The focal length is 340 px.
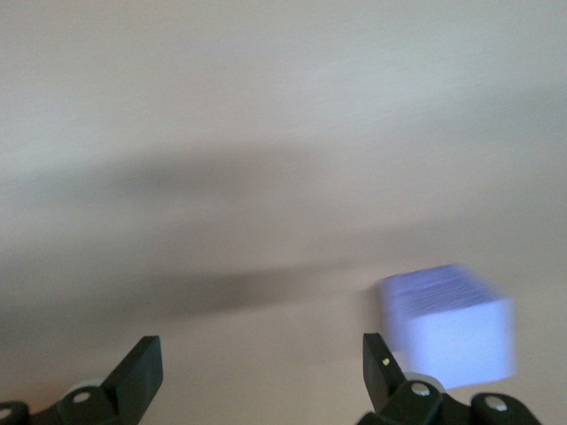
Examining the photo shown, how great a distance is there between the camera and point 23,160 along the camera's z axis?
0.241 metres

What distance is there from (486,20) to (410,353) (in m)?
0.225

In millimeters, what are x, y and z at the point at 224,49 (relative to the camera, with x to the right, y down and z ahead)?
(-40, -109, 226)

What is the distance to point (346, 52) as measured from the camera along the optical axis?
8.97 inches

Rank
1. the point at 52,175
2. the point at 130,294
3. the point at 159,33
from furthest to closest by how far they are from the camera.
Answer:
the point at 130,294 → the point at 52,175 → the point at 159,33

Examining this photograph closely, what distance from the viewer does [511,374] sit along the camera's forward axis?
0.293 meters

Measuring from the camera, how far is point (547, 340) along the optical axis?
0.934ft

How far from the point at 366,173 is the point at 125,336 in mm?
230

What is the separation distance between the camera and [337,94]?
23.4 centimetres

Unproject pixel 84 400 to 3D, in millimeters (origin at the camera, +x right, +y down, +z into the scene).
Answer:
(-59, 55, 100)

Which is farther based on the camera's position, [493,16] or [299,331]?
[299,331]

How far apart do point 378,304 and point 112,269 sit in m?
0.210

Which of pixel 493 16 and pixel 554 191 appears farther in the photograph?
pixel 554 191

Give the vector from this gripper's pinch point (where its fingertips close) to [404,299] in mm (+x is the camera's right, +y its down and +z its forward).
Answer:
(93, 0, 74)

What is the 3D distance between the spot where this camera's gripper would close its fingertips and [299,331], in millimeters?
121

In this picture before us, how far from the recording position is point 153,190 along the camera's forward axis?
24.8 cm

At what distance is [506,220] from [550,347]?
0.124 metres

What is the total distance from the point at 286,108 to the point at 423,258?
0.505 ft

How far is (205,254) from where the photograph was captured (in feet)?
0.854

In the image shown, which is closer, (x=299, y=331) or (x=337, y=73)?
(x=337, y=73)

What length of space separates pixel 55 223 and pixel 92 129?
0.252 feet

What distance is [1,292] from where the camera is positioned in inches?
10.42

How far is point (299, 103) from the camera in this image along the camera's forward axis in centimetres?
23.5

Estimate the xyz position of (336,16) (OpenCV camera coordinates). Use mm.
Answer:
(33, -129, 222)

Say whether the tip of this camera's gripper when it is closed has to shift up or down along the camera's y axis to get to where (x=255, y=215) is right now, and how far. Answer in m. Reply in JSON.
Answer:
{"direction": "up", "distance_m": 0.058}

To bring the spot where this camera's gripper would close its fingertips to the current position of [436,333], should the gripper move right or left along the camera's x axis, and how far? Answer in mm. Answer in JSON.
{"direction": "right", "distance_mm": 107}

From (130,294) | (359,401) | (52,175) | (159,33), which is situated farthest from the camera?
(359,401)
